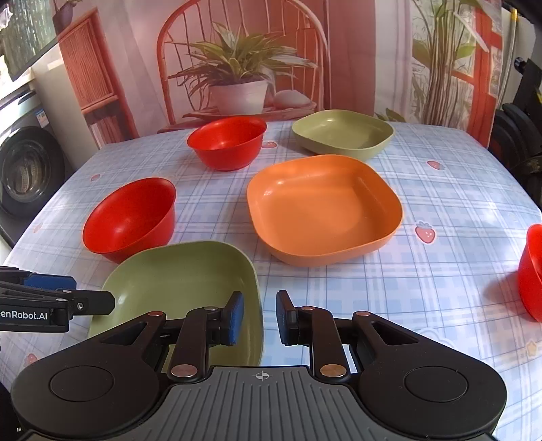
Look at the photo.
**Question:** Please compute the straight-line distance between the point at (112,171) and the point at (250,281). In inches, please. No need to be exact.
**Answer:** Estimated: 17 inches.

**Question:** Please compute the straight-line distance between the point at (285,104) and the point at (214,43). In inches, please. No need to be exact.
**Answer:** Estimated: 9 inches.

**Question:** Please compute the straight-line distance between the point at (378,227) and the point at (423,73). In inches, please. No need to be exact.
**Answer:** Estimated: 20 inches.

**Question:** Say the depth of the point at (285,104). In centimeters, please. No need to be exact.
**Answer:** Maybe 57 centimeters.

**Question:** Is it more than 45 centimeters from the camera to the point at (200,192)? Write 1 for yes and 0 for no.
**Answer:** 0

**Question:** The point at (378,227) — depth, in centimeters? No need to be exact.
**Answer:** Looks like 24 centimeters.

